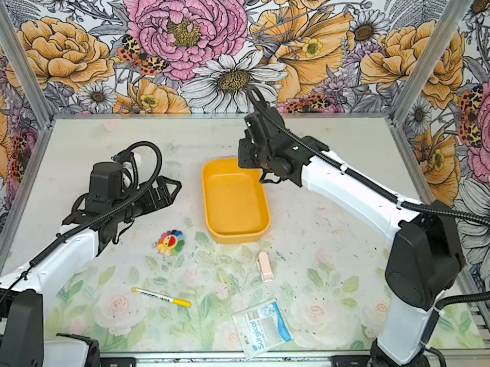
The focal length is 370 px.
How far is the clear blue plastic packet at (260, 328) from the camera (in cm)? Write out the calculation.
Edge pixels: (237, 336), (284, 319)
Real span ≈ 11.0 cm
Span in pixels = √((284 − 237)² + (336 − 319)²) = 50 px
Distance = focal length × real span / span in pixels = 370 × 11.0 / 50 = 81.4 cm
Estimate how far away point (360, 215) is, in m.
0.559
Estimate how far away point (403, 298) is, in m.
0.522
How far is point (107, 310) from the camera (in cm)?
84.5
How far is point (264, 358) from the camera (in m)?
0.789
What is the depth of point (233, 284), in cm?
88.0
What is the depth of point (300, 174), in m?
0.621
